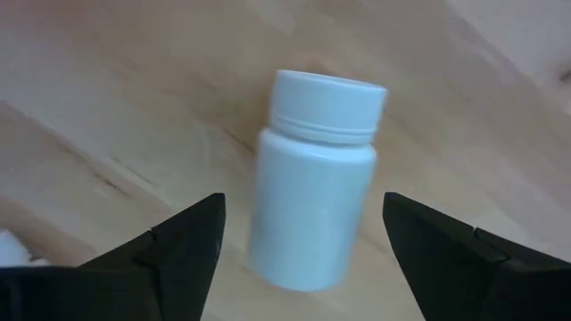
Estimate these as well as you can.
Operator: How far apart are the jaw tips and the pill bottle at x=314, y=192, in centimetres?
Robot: 2.3
